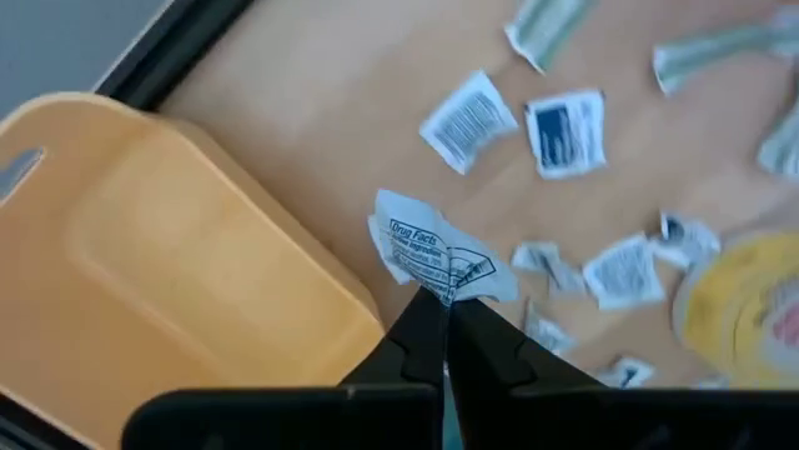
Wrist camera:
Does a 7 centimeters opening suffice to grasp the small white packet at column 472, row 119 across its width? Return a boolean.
true
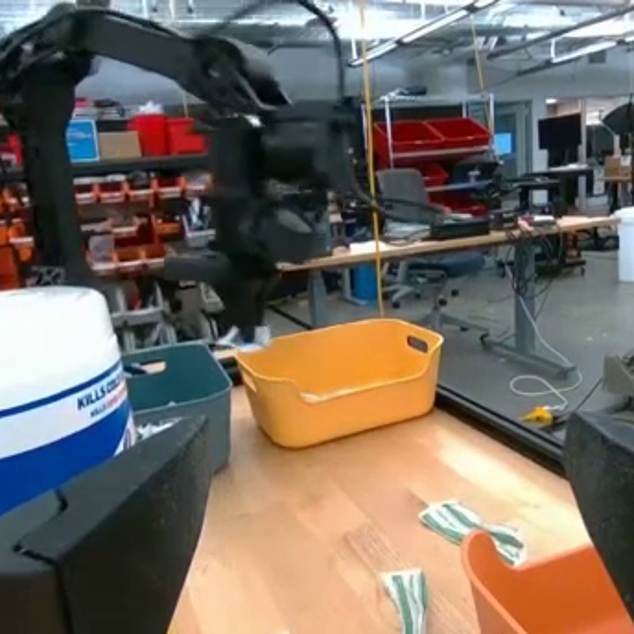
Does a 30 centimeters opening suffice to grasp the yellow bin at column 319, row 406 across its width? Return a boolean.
true
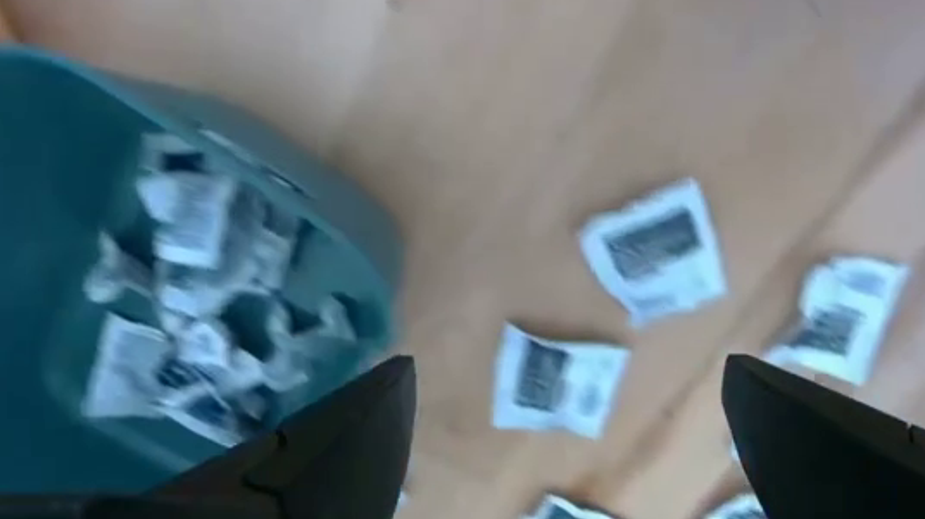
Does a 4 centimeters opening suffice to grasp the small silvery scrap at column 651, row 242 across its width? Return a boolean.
false
